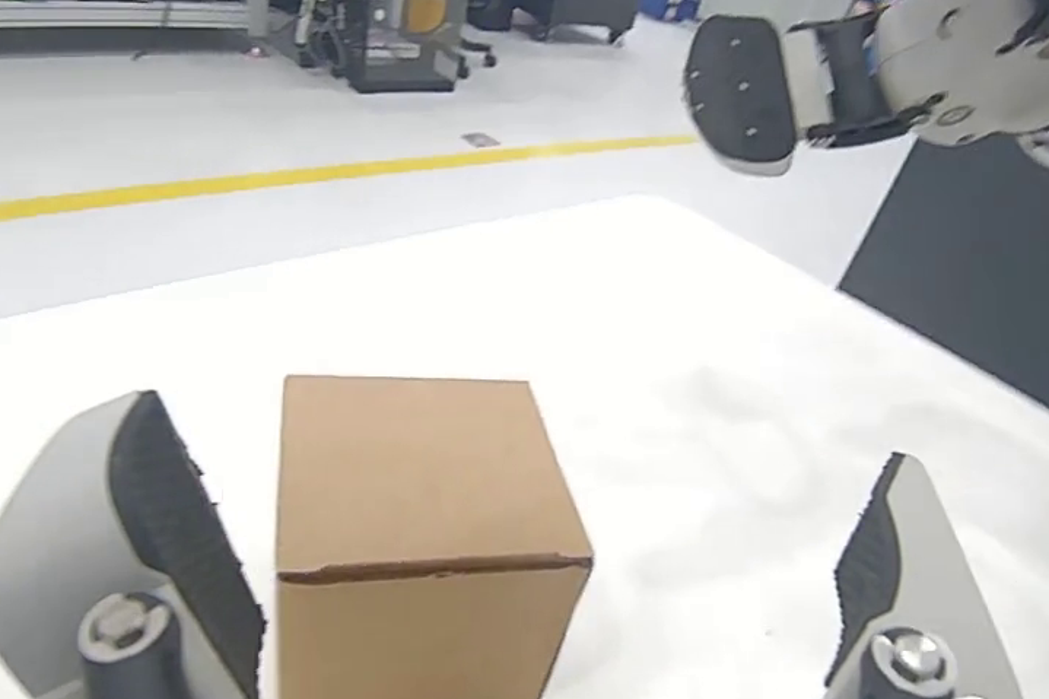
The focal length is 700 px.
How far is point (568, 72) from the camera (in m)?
3.750
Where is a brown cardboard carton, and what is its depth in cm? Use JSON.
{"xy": [436, 559], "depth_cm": 17.4}
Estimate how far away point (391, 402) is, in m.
0.216
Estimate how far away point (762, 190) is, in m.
2.907
